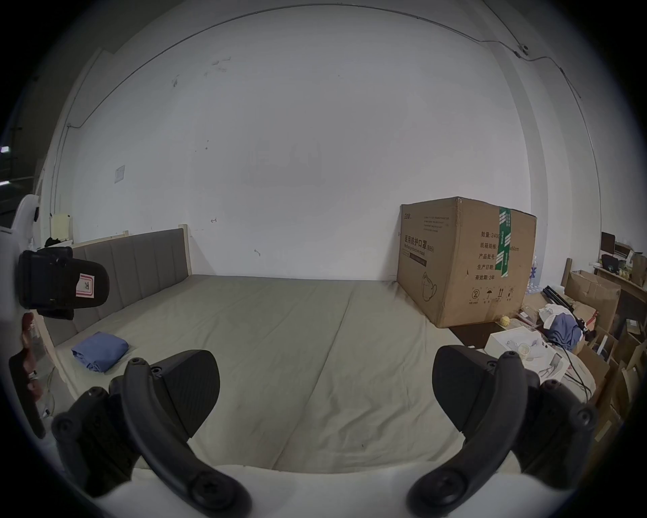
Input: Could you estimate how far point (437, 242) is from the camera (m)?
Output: 0.70 m.
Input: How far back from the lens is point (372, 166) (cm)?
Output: 109 cm.
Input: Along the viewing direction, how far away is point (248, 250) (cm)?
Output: 123 cm.
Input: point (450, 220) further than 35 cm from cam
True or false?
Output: True.
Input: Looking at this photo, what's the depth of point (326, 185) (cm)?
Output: 113 cm.
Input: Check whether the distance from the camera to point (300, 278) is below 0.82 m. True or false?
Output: False.
